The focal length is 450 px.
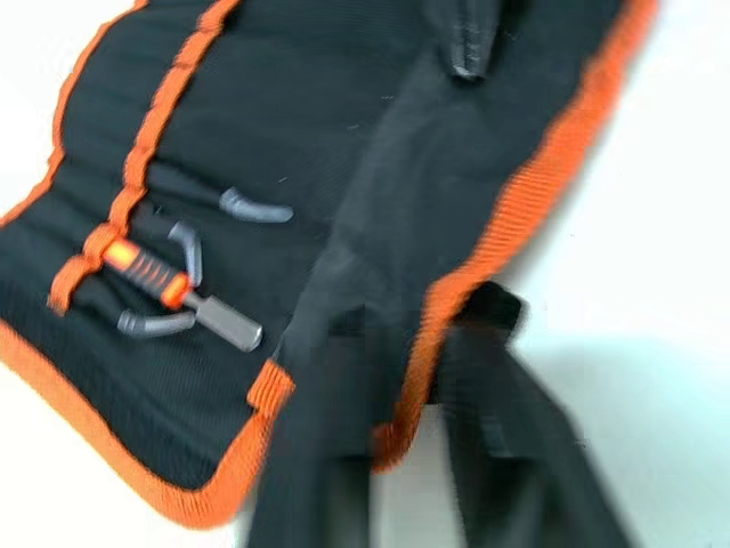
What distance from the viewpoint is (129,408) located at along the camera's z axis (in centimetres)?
13.3

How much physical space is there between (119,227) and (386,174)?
0.108 m

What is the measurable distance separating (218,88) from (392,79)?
7.2 centimetres

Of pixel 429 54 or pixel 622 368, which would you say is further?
pixel 429 54

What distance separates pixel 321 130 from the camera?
0.449 ft

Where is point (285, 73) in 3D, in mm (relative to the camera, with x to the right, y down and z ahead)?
(-27, -68, 153)

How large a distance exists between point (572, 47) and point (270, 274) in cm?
9.7

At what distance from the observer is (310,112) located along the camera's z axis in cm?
14.2

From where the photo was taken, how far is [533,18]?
11.4cm

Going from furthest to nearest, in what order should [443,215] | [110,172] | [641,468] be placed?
[110,172]
[443,215]
[641,468]

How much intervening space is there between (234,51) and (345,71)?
0.175 feet

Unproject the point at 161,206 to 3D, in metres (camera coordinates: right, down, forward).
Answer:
(-0.074, -0.024, 0.163)

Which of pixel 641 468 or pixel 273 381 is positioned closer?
pixel 641 468

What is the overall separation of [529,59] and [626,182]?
40mm

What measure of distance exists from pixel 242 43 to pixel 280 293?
104mm

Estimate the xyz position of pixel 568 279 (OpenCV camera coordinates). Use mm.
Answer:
(44, 1, 97)

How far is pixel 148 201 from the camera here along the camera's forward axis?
16.6 centimetres

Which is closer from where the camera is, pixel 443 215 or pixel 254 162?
pixel 443 215

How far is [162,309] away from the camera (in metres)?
0.143

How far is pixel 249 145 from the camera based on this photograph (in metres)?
0.148

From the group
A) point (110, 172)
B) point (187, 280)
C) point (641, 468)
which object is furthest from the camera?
point (110, 172)

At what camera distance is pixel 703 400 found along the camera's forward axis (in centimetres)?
8.2

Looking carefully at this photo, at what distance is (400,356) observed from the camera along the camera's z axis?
0.096 m
